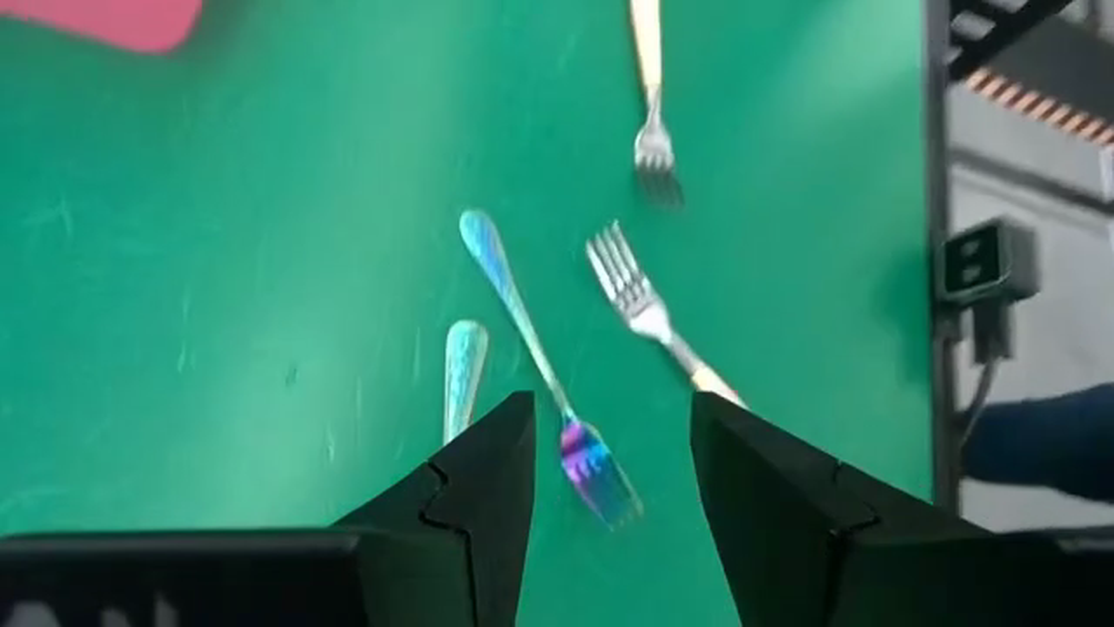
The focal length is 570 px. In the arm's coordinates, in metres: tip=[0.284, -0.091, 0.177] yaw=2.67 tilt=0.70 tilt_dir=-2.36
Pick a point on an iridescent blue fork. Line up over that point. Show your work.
Iridescent blue fork: at (589, 464)
Spot straight below the gripper: (492, 465)
Gap right in the picture ~ 0.048 m
Gap up in the picture ~ 0.001 m
Picture right, in the arm's axes = (cos(yaw), sin(yaw)) = (cos(2.67), sin(2.67)) = (-0.891, 0.454)
Picture up, in the arm's axes = (-sin(yaw), cos(yaw)) = (-0.454, -0.891)
Move = gap right * picture right + gap up * picture up = 0.048 * (-0.891, 0.454) + 0.001 * (-0.454, -0.891) = (-0.043, 0.021) m
Target = tip + move = (0.284, -0.091) + (-0.043, 0.021) = (0.241, -0.070) m
Length of the move = sqrt((-0.043)**2 + 0.021**2) = 0.048 m
Lined up before the move (within 0.02 m)? 0.048 >= 0.02, so no
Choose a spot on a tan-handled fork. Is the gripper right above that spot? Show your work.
Tan-handled fork: at (636, 302)
Spot straight below the gripper: (492, 465)
Gap right in the picture ~ 0.077 m
Gap up in the picture ~ 0.089 m
Picture right, in the arm's axes = (cos(yaw), sin(yaw)) = (cos(2.67), sin(2.67)) = (-0.891, 0.454)
Picture up, in the arm's axes = (-sin(yaw), cos(yaw)) = (-0.454, -0.891)
Move = gap right * picture right + gap up * picture up = 0.077 * (-0.891, 0.454) + 0.089 * (-0.454, -0.891) = (-0.109, -0.044) m
Target = tip + move = (0.284, -0.091) + (-0.109, -0.044) = (0.175, -0.135) m
Length of the move = sqrt((-0.109)**2 + (-0.044)**2) = 0.118 m
Lined up (within 0.02 m)? 0.118 >= 0.02, so no
